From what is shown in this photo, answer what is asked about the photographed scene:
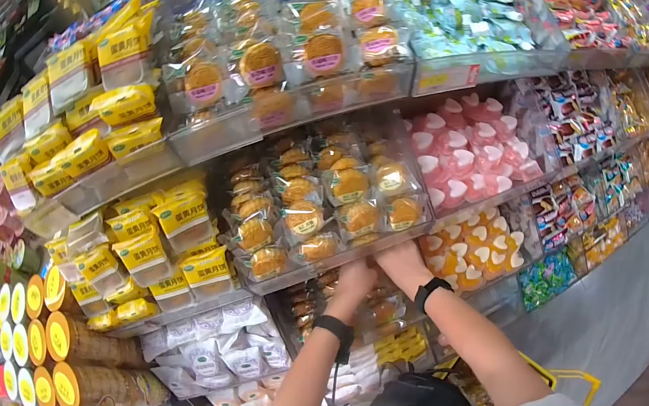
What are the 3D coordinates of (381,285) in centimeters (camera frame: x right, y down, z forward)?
(11.4, 16.9, 61.9)

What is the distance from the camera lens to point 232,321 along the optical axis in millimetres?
504

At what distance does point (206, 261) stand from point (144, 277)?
10.2 centimetres

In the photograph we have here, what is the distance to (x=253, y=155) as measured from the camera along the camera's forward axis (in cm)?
46.5

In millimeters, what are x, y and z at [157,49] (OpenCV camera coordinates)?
(-214, -188, 319)

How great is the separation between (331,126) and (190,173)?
9.26 inches

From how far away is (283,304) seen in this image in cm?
62.4

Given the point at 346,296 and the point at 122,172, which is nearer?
the point at 122,172

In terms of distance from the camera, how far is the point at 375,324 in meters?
0.578

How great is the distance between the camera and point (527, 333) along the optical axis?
123.3 cm

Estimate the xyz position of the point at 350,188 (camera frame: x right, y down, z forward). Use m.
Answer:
(0.037, -0.021, 0.450)

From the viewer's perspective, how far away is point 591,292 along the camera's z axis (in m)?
1.215

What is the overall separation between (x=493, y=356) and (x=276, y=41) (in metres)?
0.437

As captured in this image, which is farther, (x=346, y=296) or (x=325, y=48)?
(x=346, y=296)

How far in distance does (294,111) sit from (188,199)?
0.174 metres

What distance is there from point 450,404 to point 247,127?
19.52 inches

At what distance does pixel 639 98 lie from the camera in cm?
58.2

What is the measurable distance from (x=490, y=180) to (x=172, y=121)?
0.523 m

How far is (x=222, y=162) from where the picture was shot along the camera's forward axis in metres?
0.463

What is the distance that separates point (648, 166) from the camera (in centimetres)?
67.6
